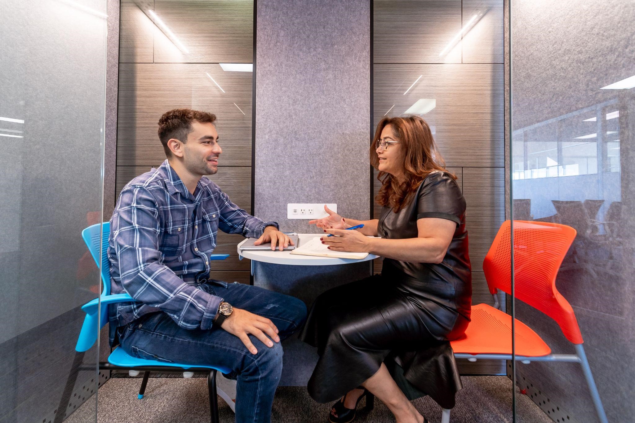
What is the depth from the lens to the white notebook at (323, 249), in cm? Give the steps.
Opposite edges: (293, 249), (367, 255)
Real span parallel to the image plane ≈ 32.8 cm
Span in the image = √((367 - 293)² + (255 - 249)²) = 74 px
Focal length ≈ 280 px
Distance = focal length × real span / span in the image = 280 × 32.8 / 74 = 124.1 cm
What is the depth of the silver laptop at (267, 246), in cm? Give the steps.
Opposite edges: (241, 245), (298, 243)
Real span parallel to the image plane ≈ 29.0 cm
Span in the image = √((298 - 241)² + (245 - 243)²) = 57 px
Distance = focal length × real span / span in the image = 280 × 29.0 / 57 = 142.5 cm
